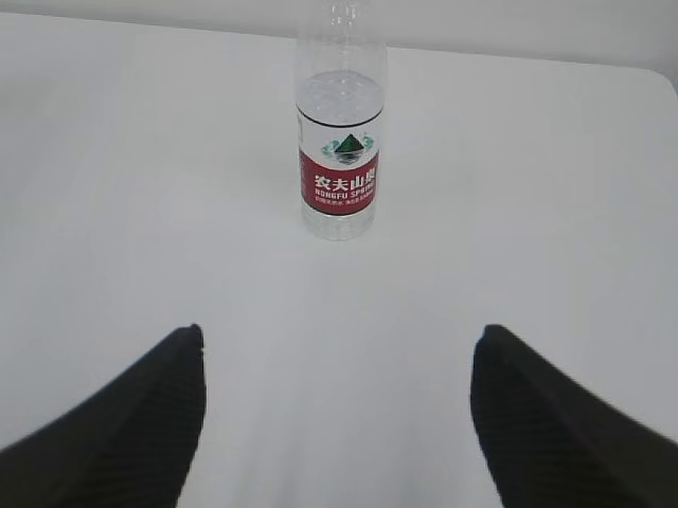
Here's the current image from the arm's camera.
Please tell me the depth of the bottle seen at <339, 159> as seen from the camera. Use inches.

approximately 14.7 in

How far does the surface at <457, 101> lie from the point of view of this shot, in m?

approximately 0.572 m

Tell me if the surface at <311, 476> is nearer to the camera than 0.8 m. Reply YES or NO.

YES

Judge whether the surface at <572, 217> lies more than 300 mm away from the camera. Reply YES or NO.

YES

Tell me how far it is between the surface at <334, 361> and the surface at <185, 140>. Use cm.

approximately 28.2 cm

